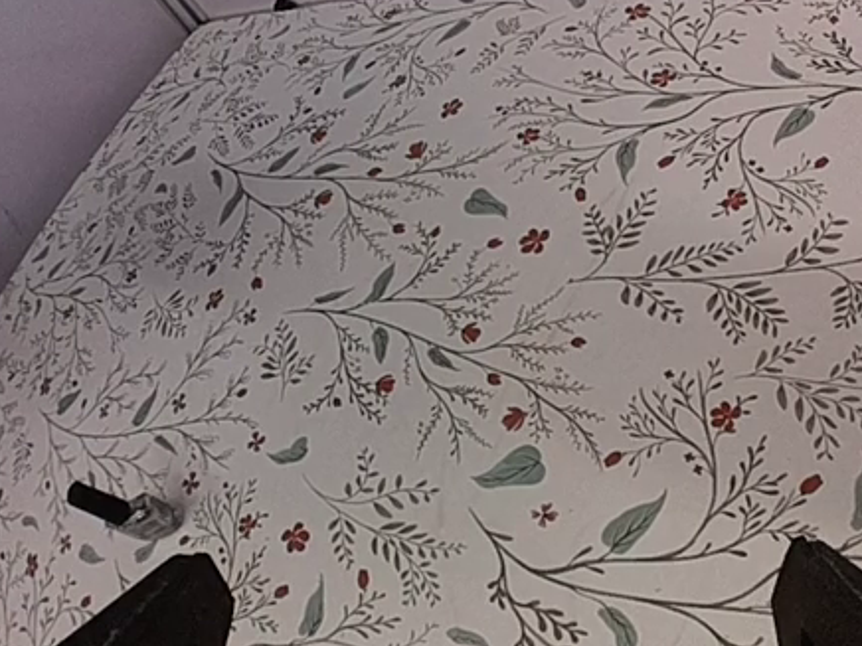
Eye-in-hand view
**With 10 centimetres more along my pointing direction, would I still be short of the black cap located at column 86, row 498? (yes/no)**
yes

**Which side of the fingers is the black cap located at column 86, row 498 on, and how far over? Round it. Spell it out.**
twenty-two centimetres left

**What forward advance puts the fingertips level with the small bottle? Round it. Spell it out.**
seventeen centimetres

